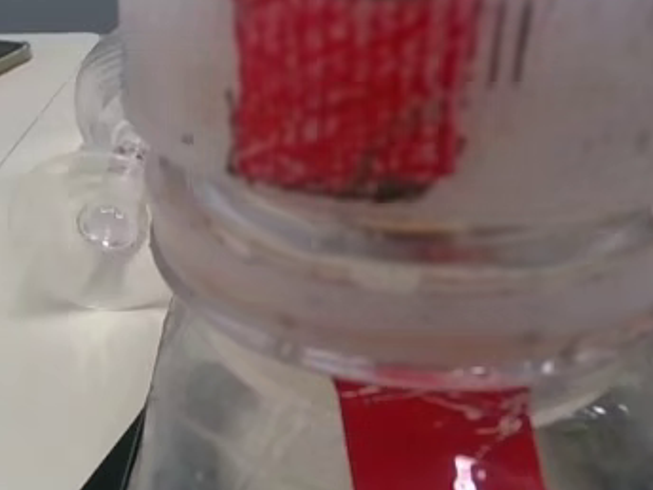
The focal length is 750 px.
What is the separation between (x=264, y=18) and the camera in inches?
4.64

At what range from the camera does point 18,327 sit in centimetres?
28.3

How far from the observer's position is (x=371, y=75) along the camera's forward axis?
11.6cm

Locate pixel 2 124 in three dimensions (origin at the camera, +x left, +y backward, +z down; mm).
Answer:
(196, -458, -73)

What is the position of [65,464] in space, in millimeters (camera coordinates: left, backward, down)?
(80, -226, 68)

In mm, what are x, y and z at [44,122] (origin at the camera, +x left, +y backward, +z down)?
(170, -457, -74)

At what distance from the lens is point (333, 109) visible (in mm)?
119

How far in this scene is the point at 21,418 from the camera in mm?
242

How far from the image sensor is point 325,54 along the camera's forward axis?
0.378 ft

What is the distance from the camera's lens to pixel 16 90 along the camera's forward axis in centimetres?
50.6

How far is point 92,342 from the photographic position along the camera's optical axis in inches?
10.81

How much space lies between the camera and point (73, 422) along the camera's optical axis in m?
0.241
